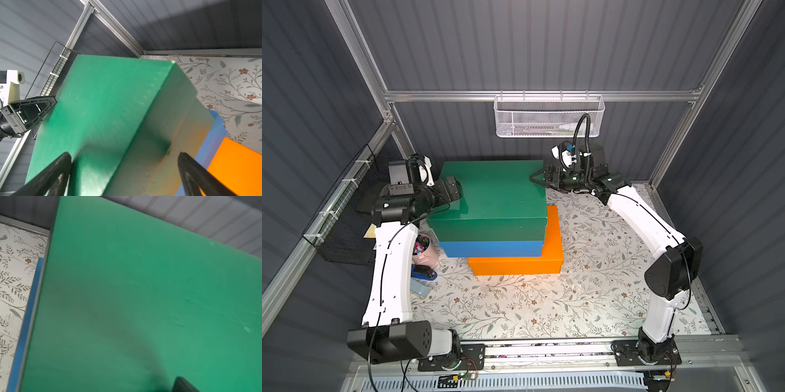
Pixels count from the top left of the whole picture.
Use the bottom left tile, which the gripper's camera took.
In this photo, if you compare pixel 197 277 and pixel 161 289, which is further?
pixel 197 277

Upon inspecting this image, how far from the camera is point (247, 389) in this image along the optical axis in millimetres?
145

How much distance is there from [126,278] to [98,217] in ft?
0.169

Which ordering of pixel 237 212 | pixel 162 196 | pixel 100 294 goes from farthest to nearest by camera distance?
pixel 237 212
pixel 162 196
pixel 100 294

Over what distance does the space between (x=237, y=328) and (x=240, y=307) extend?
0.068 ft

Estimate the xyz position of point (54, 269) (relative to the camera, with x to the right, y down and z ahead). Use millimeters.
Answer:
(-46, -14, 103)

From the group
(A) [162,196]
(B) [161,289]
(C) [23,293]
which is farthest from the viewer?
(A) [162,196]

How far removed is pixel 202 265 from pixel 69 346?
0.425ft

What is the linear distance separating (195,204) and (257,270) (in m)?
0.357

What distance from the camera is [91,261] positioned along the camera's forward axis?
119 millimetres

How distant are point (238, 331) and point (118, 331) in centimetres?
10.0

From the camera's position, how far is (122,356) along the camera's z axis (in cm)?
10.6

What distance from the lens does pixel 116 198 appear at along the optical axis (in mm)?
461

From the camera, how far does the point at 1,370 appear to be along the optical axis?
33.0 cm

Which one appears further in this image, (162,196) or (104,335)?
(162,196)

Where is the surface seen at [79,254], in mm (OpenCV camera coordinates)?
(-34, -24, 116)

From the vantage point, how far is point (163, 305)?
13.5cm

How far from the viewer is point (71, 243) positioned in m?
0.116

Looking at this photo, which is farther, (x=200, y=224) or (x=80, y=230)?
(x=200, y=224)

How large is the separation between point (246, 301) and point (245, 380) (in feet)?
0.209

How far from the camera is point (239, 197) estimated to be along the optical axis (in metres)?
0.508

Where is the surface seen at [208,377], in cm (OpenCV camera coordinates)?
(4.4, 4.7, 13.2)

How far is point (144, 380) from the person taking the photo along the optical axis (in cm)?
10.8
